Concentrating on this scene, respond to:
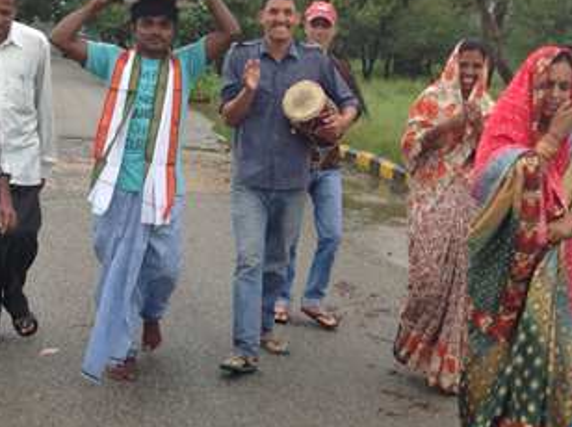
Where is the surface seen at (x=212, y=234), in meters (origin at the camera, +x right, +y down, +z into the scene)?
(-0.68, 0.20, 9.10)

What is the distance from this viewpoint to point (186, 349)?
5735 millimetres

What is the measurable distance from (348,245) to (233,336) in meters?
3.51

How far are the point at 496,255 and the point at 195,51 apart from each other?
2.15m

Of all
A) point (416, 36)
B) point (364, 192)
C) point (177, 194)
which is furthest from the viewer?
point (416, 36)

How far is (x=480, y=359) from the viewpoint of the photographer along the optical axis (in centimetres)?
401

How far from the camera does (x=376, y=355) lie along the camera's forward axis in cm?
590

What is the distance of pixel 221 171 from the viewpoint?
44.5 feet

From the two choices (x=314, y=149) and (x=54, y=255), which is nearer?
(x=314, y=149)

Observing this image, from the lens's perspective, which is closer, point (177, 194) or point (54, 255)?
point (177, 194)

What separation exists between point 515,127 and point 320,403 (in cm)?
180

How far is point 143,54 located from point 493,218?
7.09 ft

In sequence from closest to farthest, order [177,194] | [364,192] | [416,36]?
[177,194] → [364,192] → [416,36]

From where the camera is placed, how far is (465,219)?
5.46 metres

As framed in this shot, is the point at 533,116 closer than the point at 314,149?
Yes

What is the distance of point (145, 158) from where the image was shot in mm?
5142

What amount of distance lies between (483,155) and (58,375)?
2520 millimetres

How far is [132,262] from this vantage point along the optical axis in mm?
5039

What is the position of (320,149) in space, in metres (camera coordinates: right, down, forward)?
(0.21, -0.39, 5.99)

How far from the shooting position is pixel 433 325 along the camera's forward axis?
17.8ft

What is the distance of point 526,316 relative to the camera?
12.7 feet

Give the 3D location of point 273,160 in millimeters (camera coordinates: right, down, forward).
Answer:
(-69, -298, 5510)

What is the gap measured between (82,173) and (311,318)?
6352 mm
